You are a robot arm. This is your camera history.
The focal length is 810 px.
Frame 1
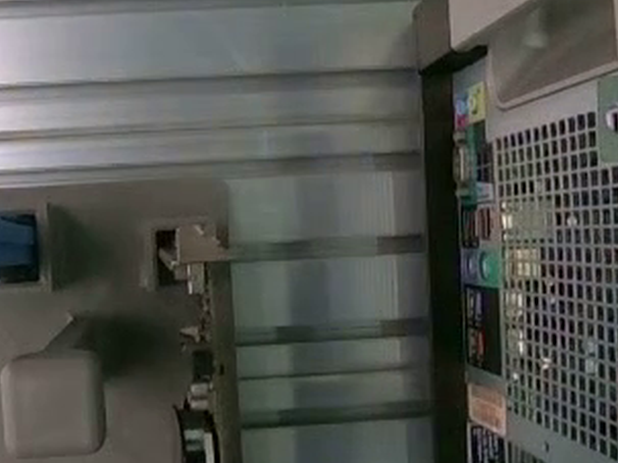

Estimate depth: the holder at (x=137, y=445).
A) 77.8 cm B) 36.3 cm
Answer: B)
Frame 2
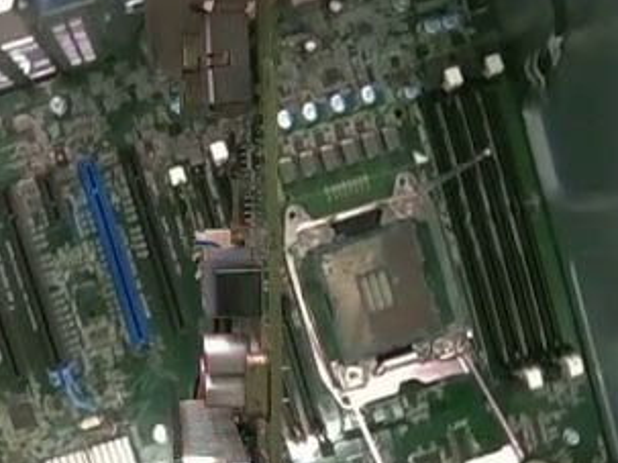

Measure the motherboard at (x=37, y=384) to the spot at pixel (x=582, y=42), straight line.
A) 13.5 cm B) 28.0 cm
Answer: B)
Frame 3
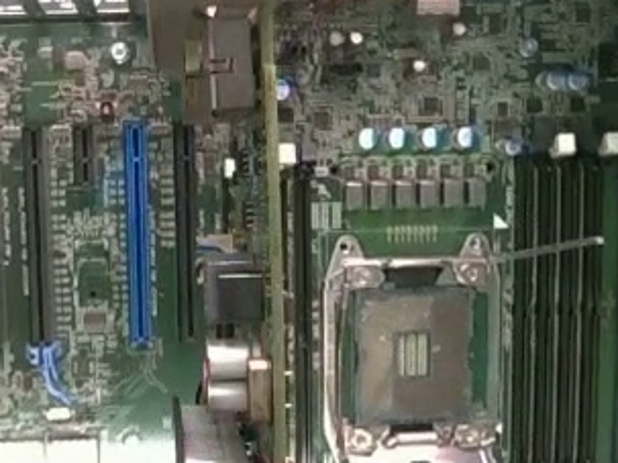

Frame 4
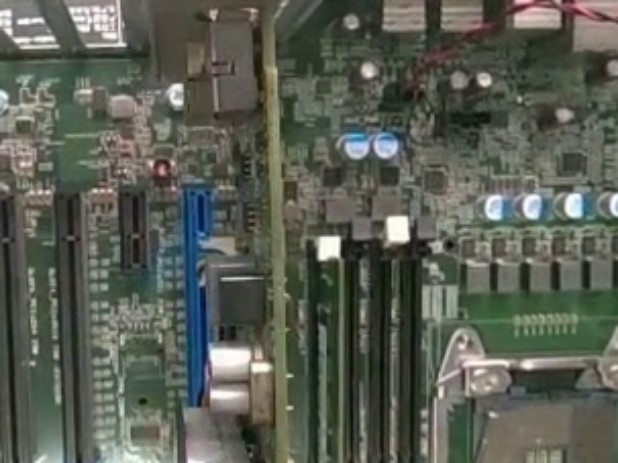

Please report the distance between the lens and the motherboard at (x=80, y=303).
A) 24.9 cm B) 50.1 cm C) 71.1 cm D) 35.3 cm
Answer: A)
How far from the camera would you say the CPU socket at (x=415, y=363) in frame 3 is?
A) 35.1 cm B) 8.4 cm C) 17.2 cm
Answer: A)
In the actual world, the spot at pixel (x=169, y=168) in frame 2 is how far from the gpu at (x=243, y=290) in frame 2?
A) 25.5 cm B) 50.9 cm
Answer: A)
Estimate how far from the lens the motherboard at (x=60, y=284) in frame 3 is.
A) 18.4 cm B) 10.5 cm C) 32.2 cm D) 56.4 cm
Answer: C)
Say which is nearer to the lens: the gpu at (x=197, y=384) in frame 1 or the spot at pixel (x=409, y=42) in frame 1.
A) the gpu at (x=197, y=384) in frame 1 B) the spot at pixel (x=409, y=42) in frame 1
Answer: A)
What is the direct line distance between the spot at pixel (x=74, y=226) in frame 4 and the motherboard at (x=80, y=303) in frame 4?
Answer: 2.4 cm
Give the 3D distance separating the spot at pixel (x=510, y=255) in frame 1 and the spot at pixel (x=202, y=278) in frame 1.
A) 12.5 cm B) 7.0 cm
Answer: A)
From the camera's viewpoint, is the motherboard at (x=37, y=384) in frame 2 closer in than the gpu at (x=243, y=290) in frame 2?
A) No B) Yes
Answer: A)
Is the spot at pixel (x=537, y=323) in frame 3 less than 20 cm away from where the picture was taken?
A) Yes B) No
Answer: B)
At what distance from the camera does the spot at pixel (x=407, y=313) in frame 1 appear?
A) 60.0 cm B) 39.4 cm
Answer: B)
